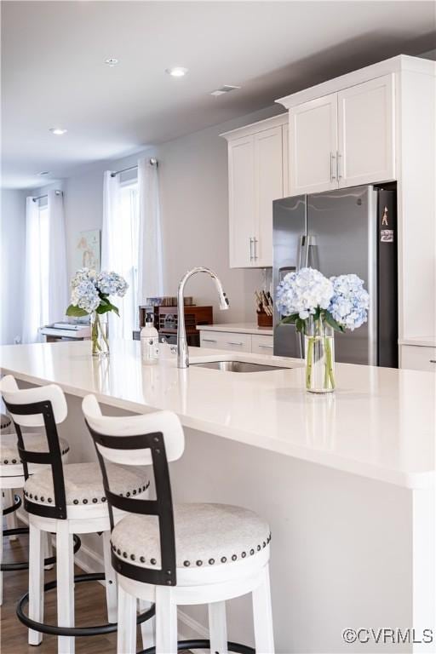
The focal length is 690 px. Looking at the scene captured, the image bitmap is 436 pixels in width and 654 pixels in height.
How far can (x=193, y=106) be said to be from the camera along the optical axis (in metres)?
5.42

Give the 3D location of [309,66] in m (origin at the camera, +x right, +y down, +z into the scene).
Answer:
(0.59, -1.69, 4.44)

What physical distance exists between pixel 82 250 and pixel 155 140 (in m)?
2.37

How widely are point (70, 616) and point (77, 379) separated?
815mm

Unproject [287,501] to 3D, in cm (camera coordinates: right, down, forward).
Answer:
(20, 49, 195)

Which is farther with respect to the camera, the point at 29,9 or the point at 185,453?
the point at 29,9

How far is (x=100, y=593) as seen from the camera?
292cm

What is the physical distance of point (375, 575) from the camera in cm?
166

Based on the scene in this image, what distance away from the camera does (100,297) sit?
3.29 meters

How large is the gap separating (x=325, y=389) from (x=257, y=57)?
2.88 m

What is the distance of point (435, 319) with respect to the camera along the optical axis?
4020mm

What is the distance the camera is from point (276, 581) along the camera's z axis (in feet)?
6.58

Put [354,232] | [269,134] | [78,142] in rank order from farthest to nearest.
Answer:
1. [78,142]
2. [269,134]
3. [354,232]

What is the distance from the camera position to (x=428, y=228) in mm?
3975

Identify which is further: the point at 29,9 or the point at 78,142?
the point at 78,142

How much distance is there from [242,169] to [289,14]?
5.80ft

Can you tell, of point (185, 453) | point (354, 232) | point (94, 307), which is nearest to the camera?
point (185, 453)

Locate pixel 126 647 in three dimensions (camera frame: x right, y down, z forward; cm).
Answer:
(-24, 84, 180)

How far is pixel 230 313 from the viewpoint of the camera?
20.0 feet

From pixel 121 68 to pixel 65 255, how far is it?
4839 mm

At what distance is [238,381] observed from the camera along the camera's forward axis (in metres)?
2.33

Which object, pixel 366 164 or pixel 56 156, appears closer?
pixel 366 164

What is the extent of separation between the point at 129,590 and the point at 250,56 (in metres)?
3.46
